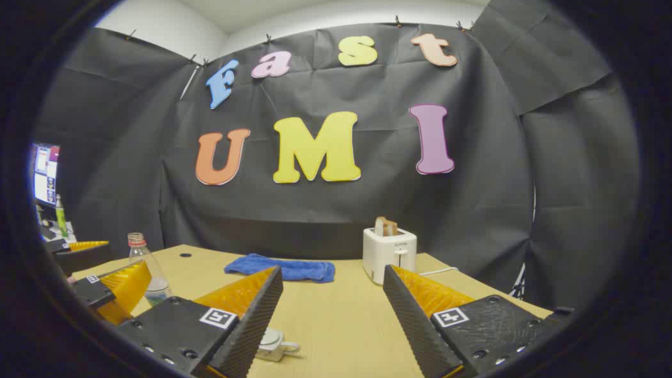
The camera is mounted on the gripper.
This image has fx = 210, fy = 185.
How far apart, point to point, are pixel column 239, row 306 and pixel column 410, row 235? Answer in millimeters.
530
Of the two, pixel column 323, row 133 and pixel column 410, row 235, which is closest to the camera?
pixel column 410, row 235
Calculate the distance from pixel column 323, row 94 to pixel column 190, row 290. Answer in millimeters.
964
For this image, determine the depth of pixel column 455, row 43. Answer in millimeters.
643
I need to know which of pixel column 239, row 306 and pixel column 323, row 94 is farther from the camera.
pixel column 323, row 94
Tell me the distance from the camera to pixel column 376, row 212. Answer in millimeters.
727
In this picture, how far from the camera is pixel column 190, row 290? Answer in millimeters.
375
